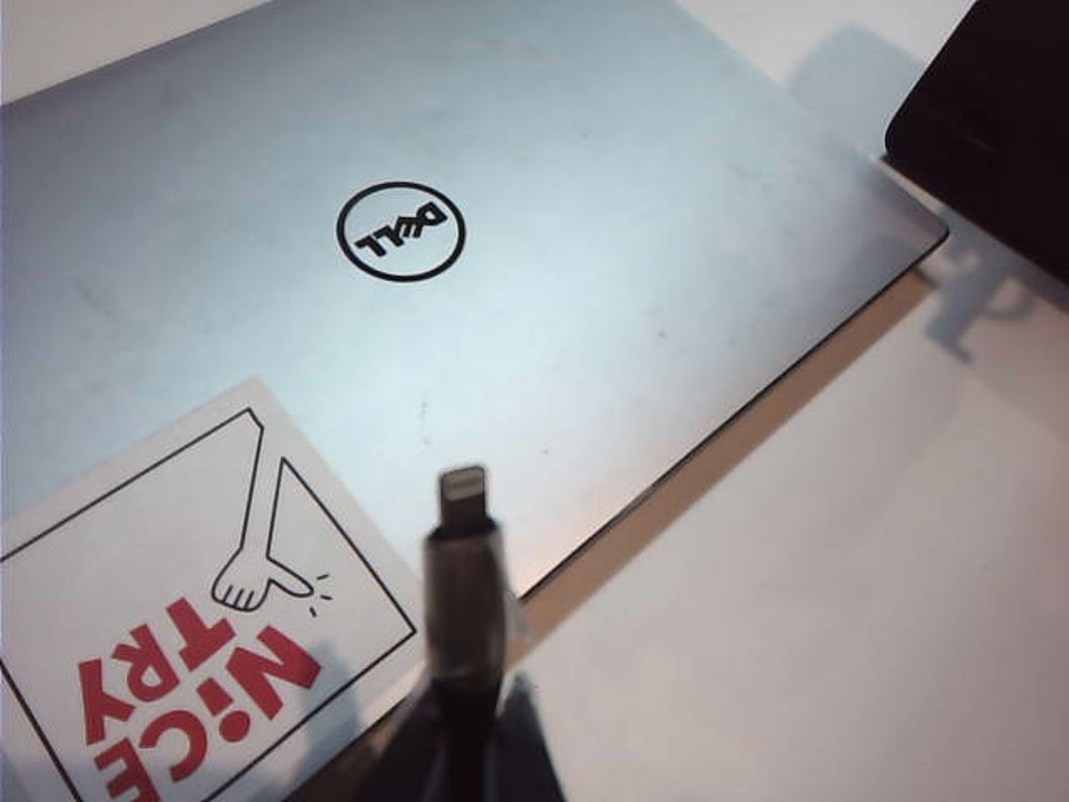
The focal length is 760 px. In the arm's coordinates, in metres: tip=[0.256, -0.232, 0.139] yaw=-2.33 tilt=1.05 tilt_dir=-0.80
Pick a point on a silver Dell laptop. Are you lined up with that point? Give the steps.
Silver Dell laptop: at (518, 238)
Where the gripper would land if lowered straight down: (472, 778)
Offset right in the image ≈ 0.003 m
Offset up in the image ≈ 0.158 m
Image right, in the arm's axes = (cos(yaw), sin(yaw)) = (cos(-2.33), sin(-2.33)) = (-0.688, -0.725)
Image up, in the arm's axes = (-sin(yaw), cos(yaw)) = (0.725, -0.688)
Move = offset right * image right + offset up * image up = 0.003 * (-0.688, -0.725) + 0.158 * (0.725, -0.688) = (0.112, -0.111) m
Target = tip + move = (0.256, -0.232) + (0.112, -0.111) = (0.368, -0.343) m
Length of the move = sqrt(0.112^2 + (-0.111)^2) = 0.158 m
Lined up (within 0.02 m)? 0.158 >= 0.02, so no
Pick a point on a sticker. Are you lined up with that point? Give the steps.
Sticker: at (403, 233)
Where the gripper would land if lowered straight down: (472, 778)
Offset right in the image ≈ -0.033 m
Offset up in the image ≈ 0.154 m
Image right, in the arm's axes = (cos(yaw), sin(yaw)) = (cos(-2.33), sin(-2.33)) = (-0.688, -0.725)
Image up, in the arm's axes = (-sin(yaw), cos(yaw)) = (0.725, -0.688)
Move = offset right * image right + offset up * image up = -0.033 * (-0.688, -0.725) + 0.154 * (0.725, -0.688) = (0.134, -0.082) m
Target = tip + move = (0.256, -0.232) + (0.134, -0.082) = (0.390, -0.314) m
Length of the move = sqrt(0.134^2 + (-0.082)^2) = 0.157 m
Lined up (within 0.02 m)? 0.157 >= 0.02, so no
